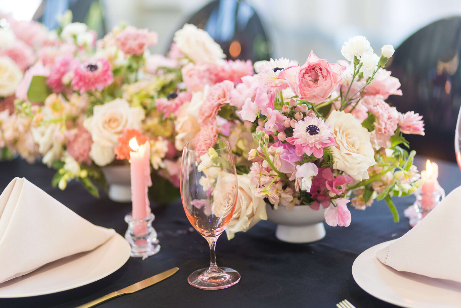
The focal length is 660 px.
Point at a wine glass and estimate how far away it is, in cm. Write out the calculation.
Position in the image: (209, 203)
Edge pixels: (206, 139), (214, 288)
Apparent size = √((214 − 206)² + (288 − 139)²) = 149 px
Actual size ≈ 19.3 cm
Distance from the camera = focal length × actual size ÷ apparent size = 660 × 19.3 ÷ 149 = 85.5 cm
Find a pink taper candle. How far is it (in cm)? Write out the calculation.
Position in the image: (140, 180)
Edge pixels: (134, 137), (141, 232)
Apparent size = √((141 − 134)² + (232 − 137)²) = 95 px
Actual size ≈ 14.3 cm
Distance from the camera = focal length × actual size ÷ apparent size = 660 × 14.3 ÷ 95 = 99.3 cm
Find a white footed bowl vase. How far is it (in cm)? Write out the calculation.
Position in the image: (297, 223)
Edge pixels: (267, 218), (324, 228)
Apparent size = √((324 − 267)² + (228 − 218)²) = 58 px
Actual size ≈ 8.8 cm
Distance from the camera = focal length × actual size ÷ apparent size = 660 × 8.8 ÷ 58 = 100.1 cm
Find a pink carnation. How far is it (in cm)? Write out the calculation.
Position in the image: (215, 100)
Edge pixels: (199, 122), (229, 81)
Apparent size = √((229 − 199)² + (122 − 81)²) = 51 px
Actual size ≈ 7.7 cm
Distance from the camera = focal length × actual size ÷ apparent size = 660 × 7.7 ÷ 51 = 99.6 cm
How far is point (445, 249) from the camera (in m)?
0.821
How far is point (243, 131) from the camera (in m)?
1.018
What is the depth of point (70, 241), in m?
0.922
